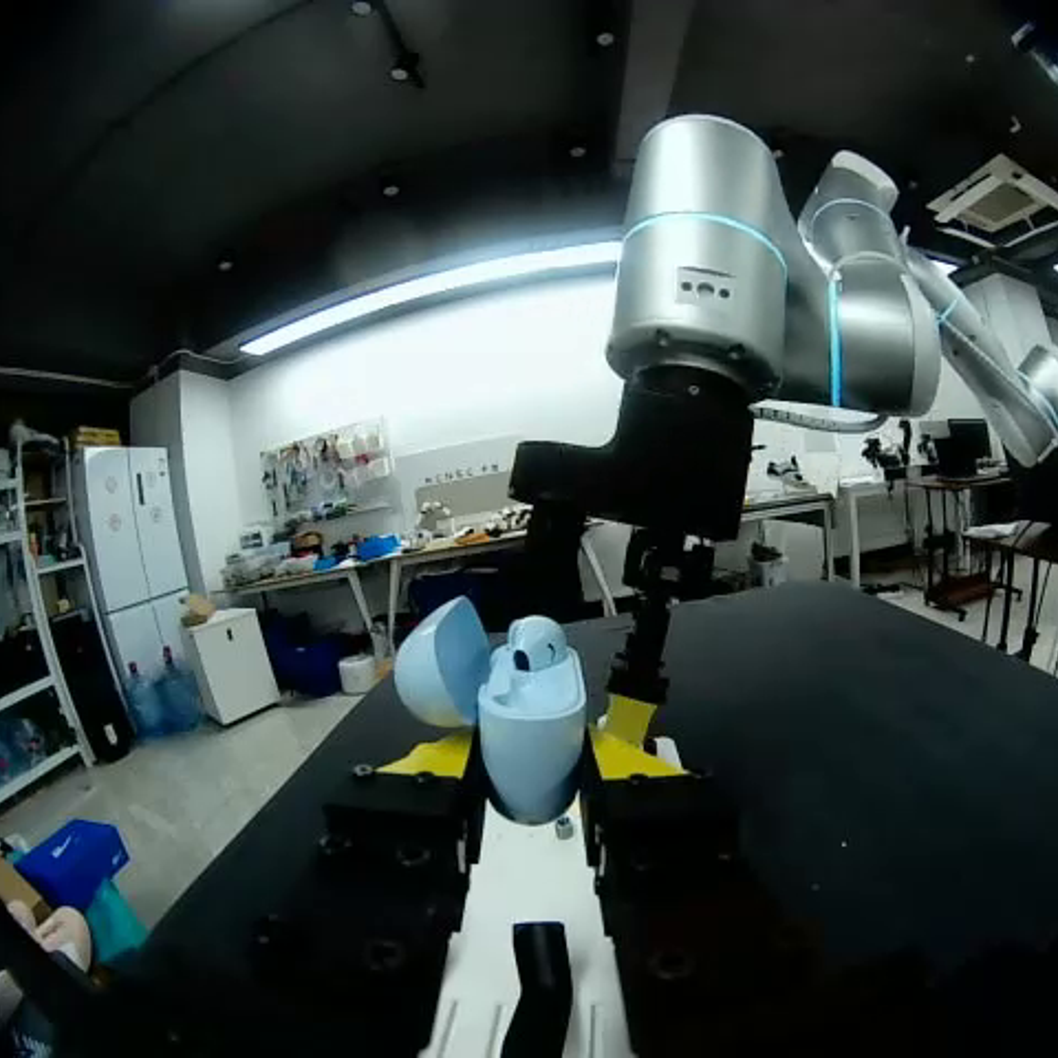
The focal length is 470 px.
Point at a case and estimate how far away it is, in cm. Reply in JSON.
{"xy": [530, 724], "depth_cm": 9.2}
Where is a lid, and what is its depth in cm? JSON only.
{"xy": [441, 664], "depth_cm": 9.9}
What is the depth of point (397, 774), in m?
0.083
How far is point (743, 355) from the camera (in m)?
0.184
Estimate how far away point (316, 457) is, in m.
3.181
